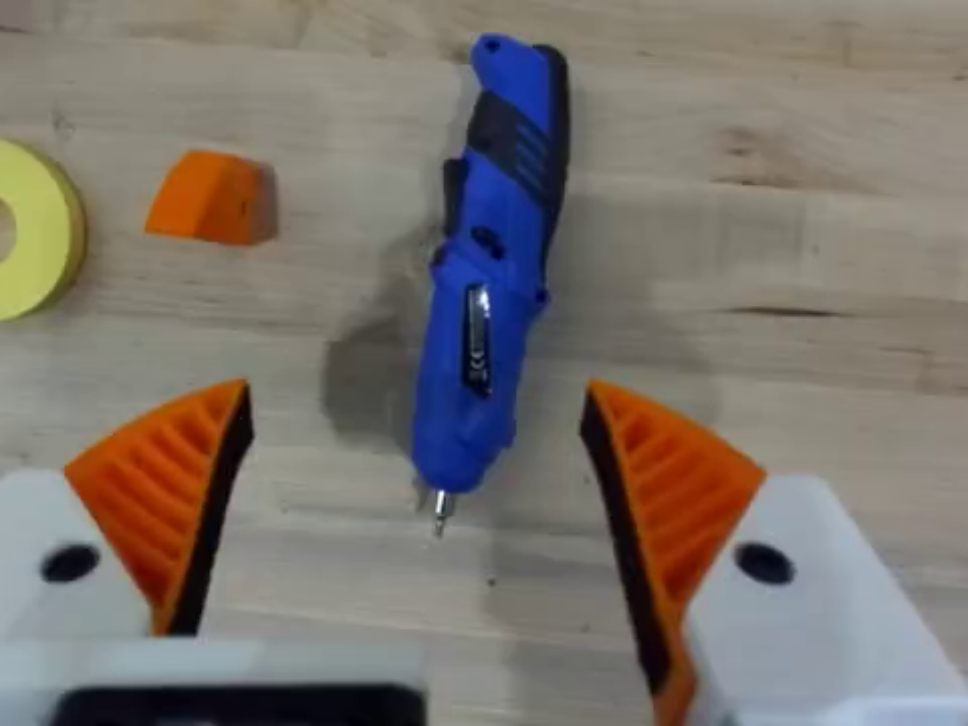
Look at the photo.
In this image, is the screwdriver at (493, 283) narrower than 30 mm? nope
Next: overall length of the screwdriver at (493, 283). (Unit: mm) 220
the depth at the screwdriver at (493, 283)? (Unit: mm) 325
